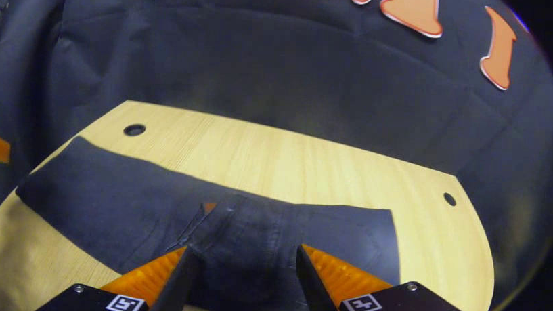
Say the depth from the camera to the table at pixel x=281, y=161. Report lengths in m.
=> Around 0.465 m.
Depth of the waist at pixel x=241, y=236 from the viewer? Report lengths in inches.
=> I'd say 9.3 in.
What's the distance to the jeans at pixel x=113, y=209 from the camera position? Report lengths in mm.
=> 240 mm.
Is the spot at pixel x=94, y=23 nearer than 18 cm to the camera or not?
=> no
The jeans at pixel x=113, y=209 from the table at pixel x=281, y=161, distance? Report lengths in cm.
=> Looks like 34.0 cm.
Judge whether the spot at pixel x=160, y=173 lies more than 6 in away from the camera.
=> yes
